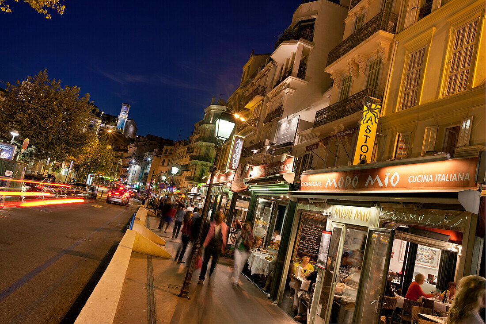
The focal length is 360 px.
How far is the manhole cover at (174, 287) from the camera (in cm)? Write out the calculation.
Edge pixels: (167, 285), (181, 288)
True size ≈ 35.9 cm
Apparent size = sqrt((181 - 167)^2 + (288 - 285)^2) = 14 px
Distance = focal length * true size / apparent size = 360 * 35.9 / 14 = 923.1 cm
